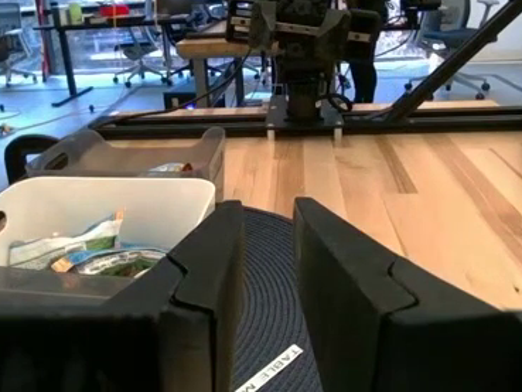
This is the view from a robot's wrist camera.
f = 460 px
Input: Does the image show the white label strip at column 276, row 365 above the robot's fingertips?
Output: No.
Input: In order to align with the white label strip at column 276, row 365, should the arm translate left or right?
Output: Right.
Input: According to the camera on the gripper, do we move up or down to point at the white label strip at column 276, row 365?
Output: Down.
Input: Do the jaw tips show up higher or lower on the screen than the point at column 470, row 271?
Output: Higher.
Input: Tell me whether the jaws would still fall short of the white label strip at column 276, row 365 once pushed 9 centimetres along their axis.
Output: Yes.
